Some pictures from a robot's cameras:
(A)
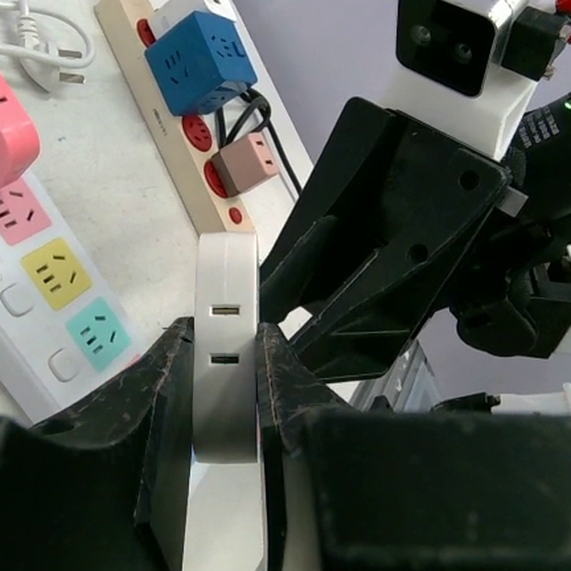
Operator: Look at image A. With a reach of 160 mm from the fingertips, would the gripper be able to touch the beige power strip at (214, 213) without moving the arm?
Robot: No
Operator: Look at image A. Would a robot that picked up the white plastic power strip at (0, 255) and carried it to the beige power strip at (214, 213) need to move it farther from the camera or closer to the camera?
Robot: farther
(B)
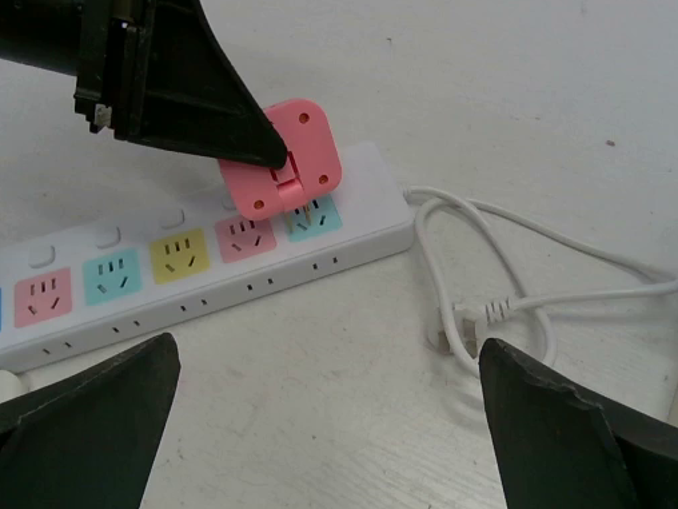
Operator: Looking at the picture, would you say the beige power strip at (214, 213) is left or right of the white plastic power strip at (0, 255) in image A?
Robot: right
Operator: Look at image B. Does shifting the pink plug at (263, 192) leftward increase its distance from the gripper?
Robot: Yes
